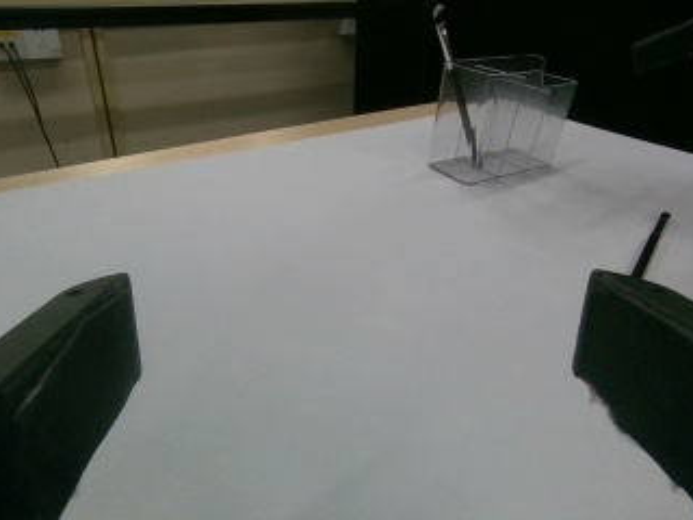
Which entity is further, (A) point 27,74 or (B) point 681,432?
(A) point 27,74

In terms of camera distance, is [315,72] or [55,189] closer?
[55,189]

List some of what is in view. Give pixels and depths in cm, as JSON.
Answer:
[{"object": "organizer", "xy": [501, 118], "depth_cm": 42.8}]

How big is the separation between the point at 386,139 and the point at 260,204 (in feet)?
0.72

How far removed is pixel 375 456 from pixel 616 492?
9.7 centimetres

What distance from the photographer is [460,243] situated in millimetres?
358

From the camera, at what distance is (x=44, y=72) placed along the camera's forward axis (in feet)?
3.97

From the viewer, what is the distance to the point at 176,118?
4.943 feet

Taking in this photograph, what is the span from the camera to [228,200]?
0.39m

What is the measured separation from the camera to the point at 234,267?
309 millimetres

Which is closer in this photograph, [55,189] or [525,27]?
[55,189]

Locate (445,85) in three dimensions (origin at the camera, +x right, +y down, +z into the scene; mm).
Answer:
(89, -160, 438)

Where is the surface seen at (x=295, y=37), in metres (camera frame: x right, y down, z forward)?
(-0.182, -0.784, 1.647)

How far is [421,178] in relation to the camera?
0.46 meters

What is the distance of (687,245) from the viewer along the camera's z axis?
0.38 metres

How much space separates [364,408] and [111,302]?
0.16m

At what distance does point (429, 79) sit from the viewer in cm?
136.3

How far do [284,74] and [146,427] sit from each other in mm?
1662
